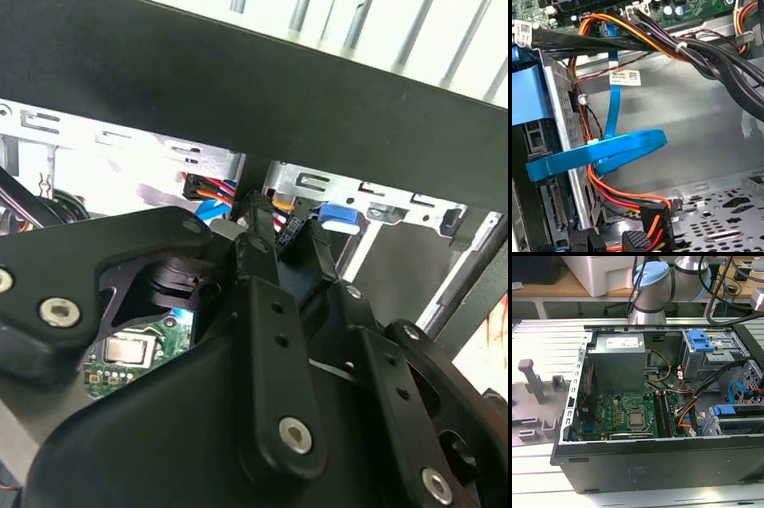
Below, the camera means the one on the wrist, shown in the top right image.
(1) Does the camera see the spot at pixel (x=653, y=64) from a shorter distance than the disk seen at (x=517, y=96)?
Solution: No
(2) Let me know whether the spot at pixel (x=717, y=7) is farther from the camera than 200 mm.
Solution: Yes
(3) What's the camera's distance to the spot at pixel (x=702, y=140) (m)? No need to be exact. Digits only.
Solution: 0.34
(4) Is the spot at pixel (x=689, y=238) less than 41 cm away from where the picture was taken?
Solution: Yes
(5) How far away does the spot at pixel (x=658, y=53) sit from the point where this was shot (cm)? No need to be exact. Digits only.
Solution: 33
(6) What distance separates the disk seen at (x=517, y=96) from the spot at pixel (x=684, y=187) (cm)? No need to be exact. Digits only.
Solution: 20
